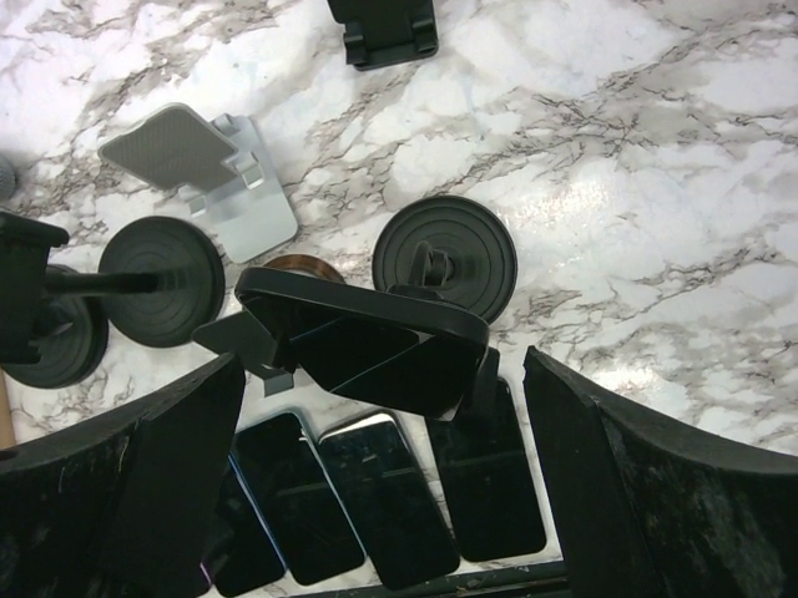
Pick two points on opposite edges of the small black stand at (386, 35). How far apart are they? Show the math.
Real size ≈ 7.0 cm
Opposite edges: (343, 35), (437, 35)
Apparent size = 437 − 343 = 94 px
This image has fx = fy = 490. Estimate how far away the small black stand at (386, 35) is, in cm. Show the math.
Depth = focal length × real size ÷ apparent size = 490 × 7.0 ÷ 94 = 36.5 cm
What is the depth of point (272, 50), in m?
0.40
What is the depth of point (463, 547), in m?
0.39
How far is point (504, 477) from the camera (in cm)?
38.5
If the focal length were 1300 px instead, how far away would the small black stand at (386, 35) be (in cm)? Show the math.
Depth = focal length × real size ÷ apparent size = 1300 × 7.0 ÷ 94 = 96.8 cm
